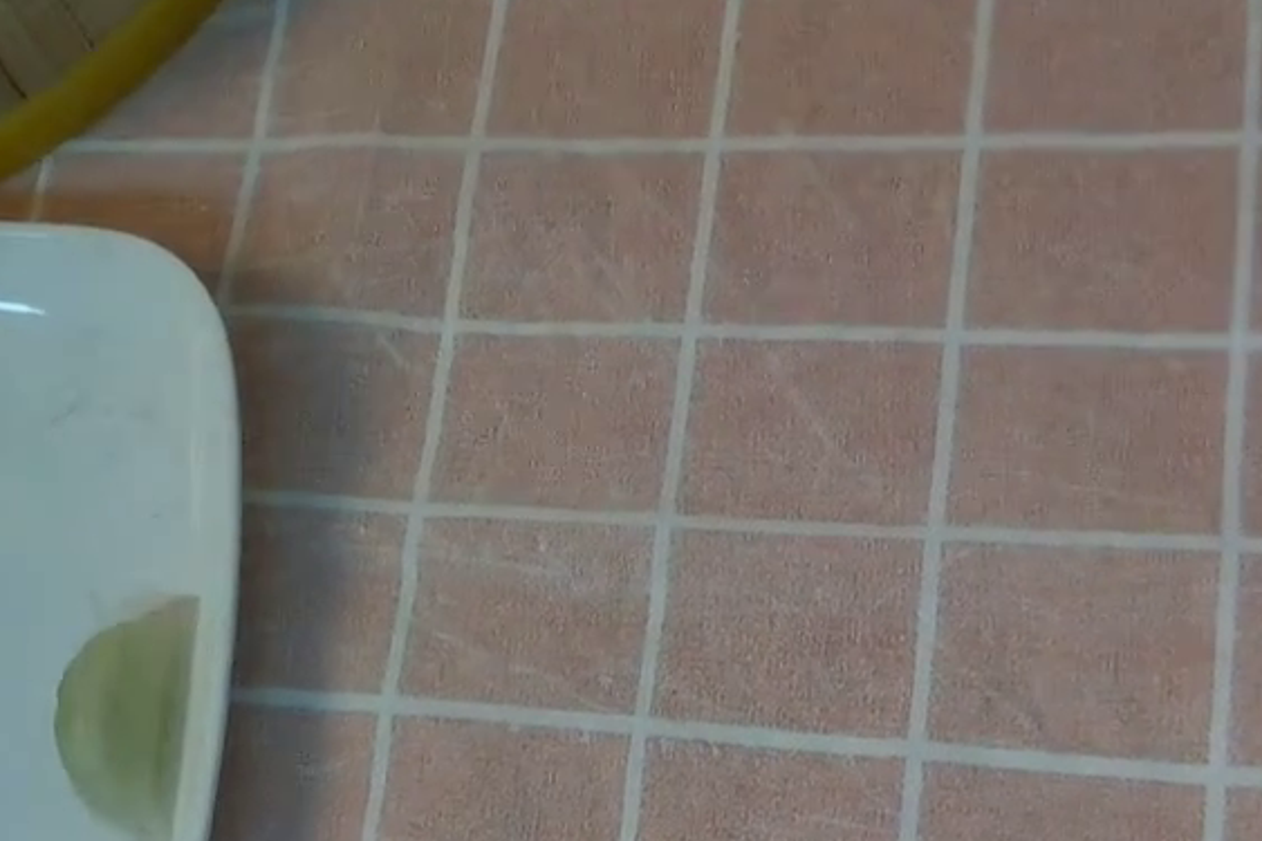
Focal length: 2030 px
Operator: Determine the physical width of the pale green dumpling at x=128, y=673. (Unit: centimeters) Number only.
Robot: 2.3
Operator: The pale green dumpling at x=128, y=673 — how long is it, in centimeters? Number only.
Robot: 4.0
